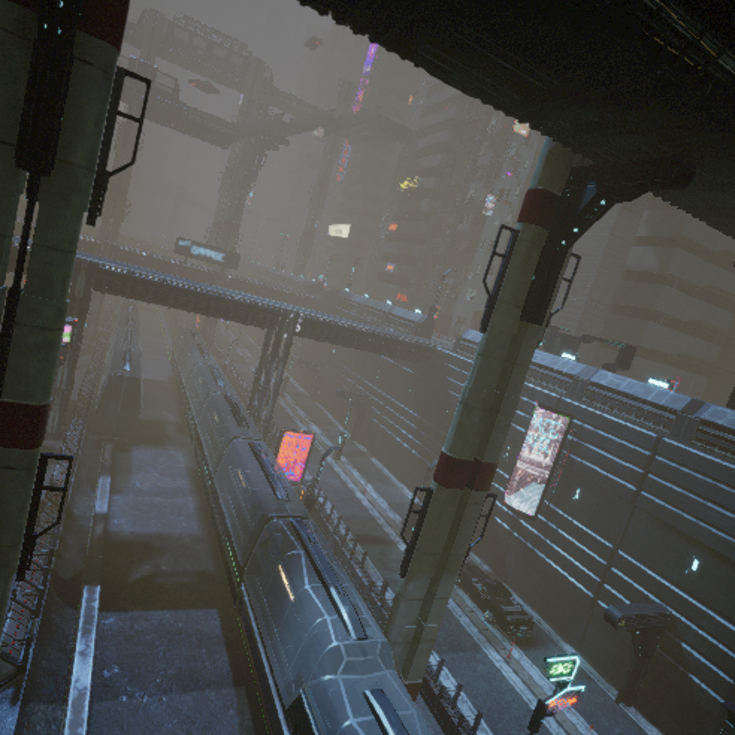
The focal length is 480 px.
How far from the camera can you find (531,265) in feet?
51.3

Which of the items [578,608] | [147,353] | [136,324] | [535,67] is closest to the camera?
[535,67]

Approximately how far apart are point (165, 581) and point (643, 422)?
24914 millimetres

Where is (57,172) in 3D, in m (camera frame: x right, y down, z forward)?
(-6.51, -4.09, 9.45)

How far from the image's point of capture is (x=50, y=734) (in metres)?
14.4

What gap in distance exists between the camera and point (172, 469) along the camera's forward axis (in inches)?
1314

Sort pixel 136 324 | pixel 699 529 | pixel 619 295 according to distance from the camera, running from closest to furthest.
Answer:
pixel 699 529 → pixel 619 295 → pixel 136 324

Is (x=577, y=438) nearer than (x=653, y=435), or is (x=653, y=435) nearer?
(x=653, y=435)

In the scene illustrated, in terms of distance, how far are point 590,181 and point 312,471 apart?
96.3 ft

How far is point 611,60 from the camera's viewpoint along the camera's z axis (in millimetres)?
9342

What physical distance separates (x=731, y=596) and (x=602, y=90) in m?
20.9

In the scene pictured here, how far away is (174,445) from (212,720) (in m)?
23.6

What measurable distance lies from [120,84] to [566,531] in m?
28.3

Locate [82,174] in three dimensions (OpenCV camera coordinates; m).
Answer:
(-6.08, -4.13, 9.65)

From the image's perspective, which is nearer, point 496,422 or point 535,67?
point 535,67

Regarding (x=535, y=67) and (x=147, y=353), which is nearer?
(x=535, y=67)

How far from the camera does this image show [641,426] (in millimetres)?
25380

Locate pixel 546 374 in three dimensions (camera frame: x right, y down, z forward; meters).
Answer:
(11.20, 0.38, 31.33)

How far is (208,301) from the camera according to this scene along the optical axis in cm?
3184

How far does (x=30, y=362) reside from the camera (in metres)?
10.1

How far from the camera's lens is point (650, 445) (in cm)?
2442

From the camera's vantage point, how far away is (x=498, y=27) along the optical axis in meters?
9.15

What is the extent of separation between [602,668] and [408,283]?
4939cm
